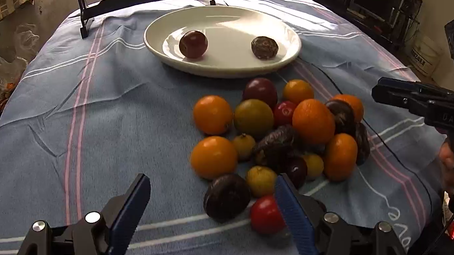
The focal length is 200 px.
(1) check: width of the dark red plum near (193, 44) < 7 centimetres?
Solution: Yep
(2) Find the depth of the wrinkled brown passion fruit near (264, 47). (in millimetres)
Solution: 280 millimetres
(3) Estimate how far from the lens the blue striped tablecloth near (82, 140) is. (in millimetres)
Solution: 193 millimetres
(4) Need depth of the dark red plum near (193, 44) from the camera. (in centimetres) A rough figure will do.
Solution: 27 centimetres
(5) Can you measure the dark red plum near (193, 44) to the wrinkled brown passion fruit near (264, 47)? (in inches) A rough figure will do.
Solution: 4 inches
